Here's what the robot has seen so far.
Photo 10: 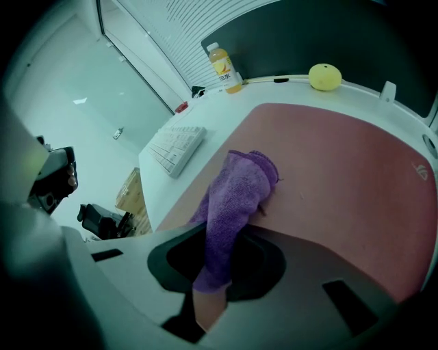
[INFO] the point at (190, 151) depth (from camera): 8.6 inches.
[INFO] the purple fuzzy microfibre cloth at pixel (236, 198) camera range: 3.5 inches.
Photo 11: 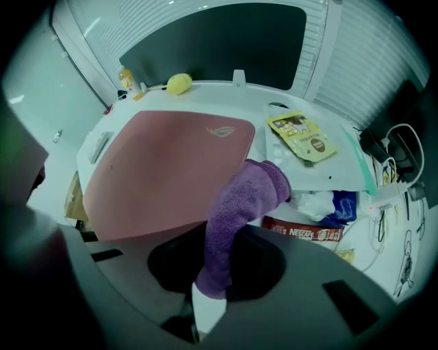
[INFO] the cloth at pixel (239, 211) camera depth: 3.2 inches.
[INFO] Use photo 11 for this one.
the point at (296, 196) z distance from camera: 4.4 inches.
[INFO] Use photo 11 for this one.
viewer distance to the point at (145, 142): 8.8 inches.
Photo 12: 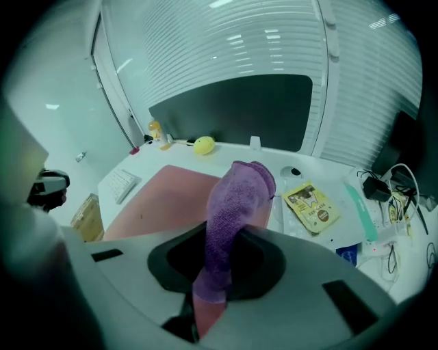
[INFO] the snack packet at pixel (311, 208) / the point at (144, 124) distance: 43.1 inches.
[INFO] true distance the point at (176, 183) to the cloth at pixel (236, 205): 11.7 inches.
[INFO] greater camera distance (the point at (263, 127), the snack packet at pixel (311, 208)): The point at (263, 127).
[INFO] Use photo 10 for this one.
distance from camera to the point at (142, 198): 56.6 inches.
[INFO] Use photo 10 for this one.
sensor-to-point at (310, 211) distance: 3.3 inches.
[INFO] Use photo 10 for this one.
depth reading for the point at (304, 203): 3.6 inches.
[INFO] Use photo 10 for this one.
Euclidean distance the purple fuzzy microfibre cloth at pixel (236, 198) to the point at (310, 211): 3.3 inches.
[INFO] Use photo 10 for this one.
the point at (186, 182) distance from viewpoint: 7.7 inches.
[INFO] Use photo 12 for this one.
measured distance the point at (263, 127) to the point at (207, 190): 10.6 inches.
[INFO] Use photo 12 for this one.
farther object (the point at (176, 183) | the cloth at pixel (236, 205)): The point at (176, 183).
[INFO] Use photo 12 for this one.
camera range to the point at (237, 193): 3.5 inches.
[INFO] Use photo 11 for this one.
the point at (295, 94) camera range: 9.0 inches.
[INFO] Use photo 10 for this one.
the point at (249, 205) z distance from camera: 3.5 inches.
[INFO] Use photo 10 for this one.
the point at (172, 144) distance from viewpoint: 10.0 inches.
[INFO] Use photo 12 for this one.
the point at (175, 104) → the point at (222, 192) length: 19.7 inches.
